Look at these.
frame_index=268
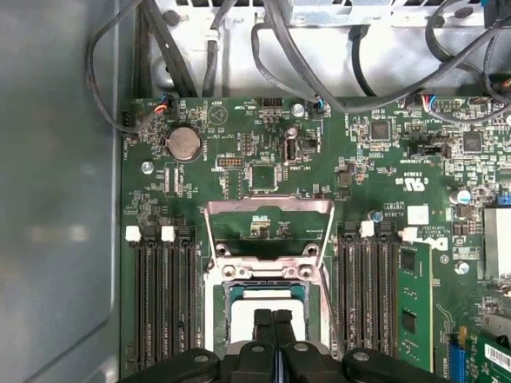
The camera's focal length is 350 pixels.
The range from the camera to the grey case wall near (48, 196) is 143 millimeters.
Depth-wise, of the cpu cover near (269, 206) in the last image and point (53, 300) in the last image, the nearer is point (53, 300) in the last image.
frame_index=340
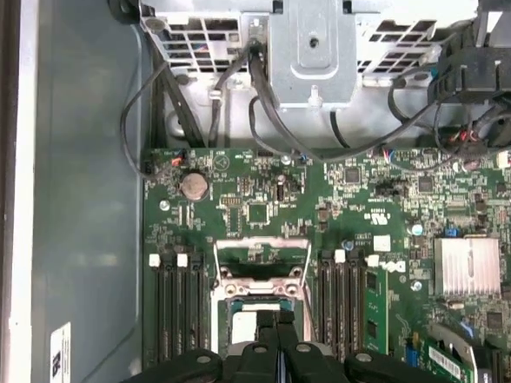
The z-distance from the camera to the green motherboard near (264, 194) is 268 millimeters.
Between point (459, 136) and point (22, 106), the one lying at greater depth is point (459, 136).
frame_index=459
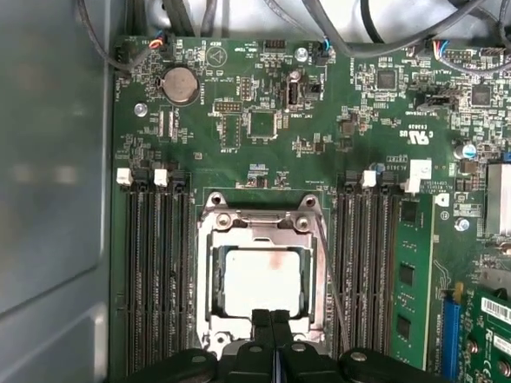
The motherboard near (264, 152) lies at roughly 205 millimeters from the camera.
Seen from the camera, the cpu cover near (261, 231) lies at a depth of 199 millimeters.
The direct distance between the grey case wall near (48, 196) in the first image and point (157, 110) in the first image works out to 78 millimeters.
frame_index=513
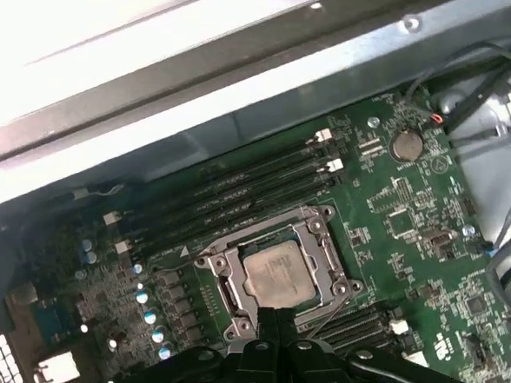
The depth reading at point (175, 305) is 231 millimeters.
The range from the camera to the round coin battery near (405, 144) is 233 millimeters.
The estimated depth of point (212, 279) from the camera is 238 millimeters.
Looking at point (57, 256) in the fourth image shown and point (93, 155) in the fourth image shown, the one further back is point (57, 256) in the fourth image shown.
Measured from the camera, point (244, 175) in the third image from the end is 269 millimeters away.
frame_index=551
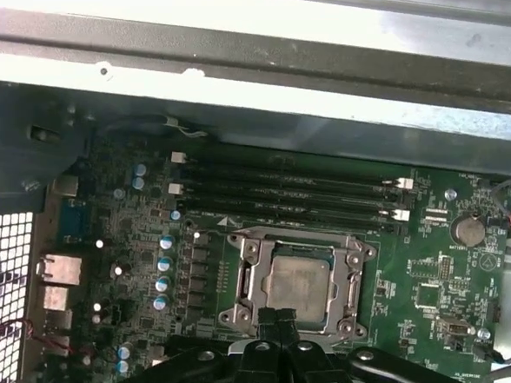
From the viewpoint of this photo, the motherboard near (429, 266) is 239 millimeters away.
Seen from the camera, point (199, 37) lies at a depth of 86 millimeters.
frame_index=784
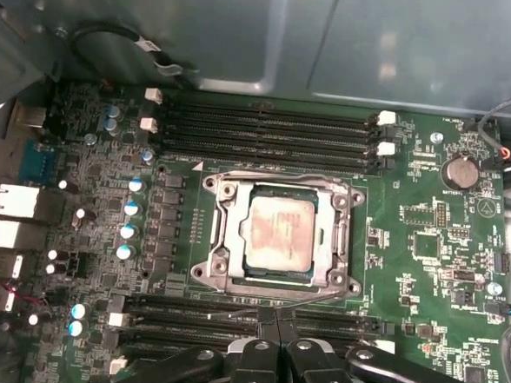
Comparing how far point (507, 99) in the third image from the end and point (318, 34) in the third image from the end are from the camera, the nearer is point (318, 34) in the third image from the end.
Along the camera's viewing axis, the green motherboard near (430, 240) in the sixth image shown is 216 millimeters out.
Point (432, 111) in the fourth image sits 237 millimeters from the camera.
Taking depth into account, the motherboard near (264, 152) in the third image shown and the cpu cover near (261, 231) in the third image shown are 47 millimeters apart.
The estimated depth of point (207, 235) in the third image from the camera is 204 millimeters.
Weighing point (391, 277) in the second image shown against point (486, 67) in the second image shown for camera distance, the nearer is point (486, 67) in the second image shown.
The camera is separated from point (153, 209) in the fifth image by 235 millimeters.
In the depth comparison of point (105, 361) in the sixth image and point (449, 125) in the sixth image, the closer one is point (105, 361) in the sixth image.
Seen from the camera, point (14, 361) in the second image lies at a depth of 115 millimeters.
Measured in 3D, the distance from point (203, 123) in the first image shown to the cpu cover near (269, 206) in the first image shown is 66 millimeters.
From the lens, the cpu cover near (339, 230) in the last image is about 210 millimeters away.
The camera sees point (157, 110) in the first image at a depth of 196 millimeters.
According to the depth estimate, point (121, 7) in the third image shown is 207 millimeters from the camera.
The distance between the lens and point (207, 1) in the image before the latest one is 258 millimeters.
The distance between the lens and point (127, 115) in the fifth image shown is 182 millimeters.
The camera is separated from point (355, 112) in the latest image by 230 millimeters.
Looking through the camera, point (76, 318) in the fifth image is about 226 millimeters away.
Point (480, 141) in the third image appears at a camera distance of 207 millimeters.
